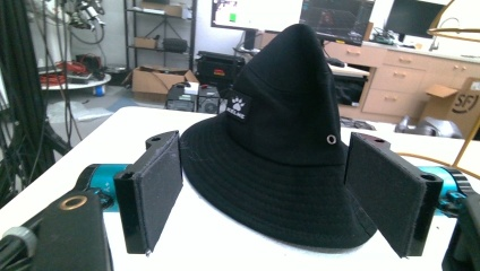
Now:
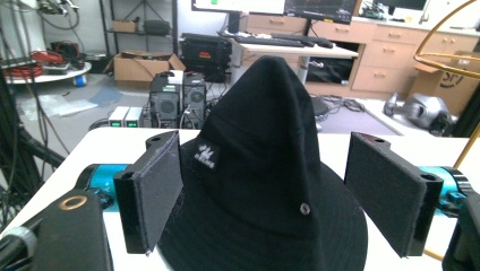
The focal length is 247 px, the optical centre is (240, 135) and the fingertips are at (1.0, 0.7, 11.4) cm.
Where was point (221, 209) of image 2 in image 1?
[249, 154]
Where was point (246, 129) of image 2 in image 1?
[276, 83]
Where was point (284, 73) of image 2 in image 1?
[312, 37]
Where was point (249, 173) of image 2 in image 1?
[277, 120]
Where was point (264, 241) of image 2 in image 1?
[291, 174]
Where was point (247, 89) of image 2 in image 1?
[278, 49]
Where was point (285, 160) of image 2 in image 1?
[312, 104]
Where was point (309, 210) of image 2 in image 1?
[335, 141]
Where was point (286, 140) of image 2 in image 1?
[313, 93]
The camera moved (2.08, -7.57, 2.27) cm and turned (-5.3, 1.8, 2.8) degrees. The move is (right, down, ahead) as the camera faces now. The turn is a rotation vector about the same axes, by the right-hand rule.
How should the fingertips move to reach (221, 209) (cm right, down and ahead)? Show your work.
In image 1: (249, 154)
Lens distortion: small
Corrected for the turn = (249, 154) rotated by (5.3, -1.8, -2.8) degrees = (242, 131)
Disparity in y = 131 - 209 = -78 px
Pixels from centre = 131 - 135 = -4 px
Depth = (focal length × move down - pixels from centre × move ahead) / disparity = (247 × (-7.57) - (-4) × 2.27) / (-78) = (-1869.79 - (-9.08)) / (-78) = -1860.71 / (-78) = 23.9 cm
Right of the camera = (x - centre x) × depth / focal length = (221 - 240) × 23.9 / 247 = -1.8 cm
Down from the camera = (y - centre y) × depth / focal length = (209 - 135) × 23.9 / 247 = 7.2 cm
Offset = (right, down, depth) - fingertips = (-1.8, 7.2, 23.9) - (1.0, 0.7, 11.4) = (-2.8, 6.5, 12.5) cm
Between the fingers? no
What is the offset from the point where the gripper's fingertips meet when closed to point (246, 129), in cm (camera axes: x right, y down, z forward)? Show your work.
In image 1: (276, 83)
Lens distortion: small
Corrected for the turn = (276, 83) rotated by (5.3, -1.8, -2.8) degrees = (266, 57)
Disparity in y = 57 - 129 = -72 px
Pixels from centre = 57 - 135 = -78 px
Depth = (focal length × move down - pixels from centre × move ahead) / disparity = (247 × (-7.57) - (-78) × 2.27) / (-72) = (-1869.79 - (-177.06)) / (-72) = -1692.73 / (-72) = 23.5 cm
Right of the camera = (x - centre x) × depth / focal length = (246 - 240) × 23.5 / 247 = 0.6 cm
Down from the camera = (y - centre y) × depth / focal length = (129 - 135) × 23.5 / 247 = -0.6 cm
Offset = (right, down, depth) - fingertips = (0.6, -0.6, 23.5) - (1.0, 0.7, 11.4) = (-0.4, -1.3, 12.1) cm
Between the fingers? no
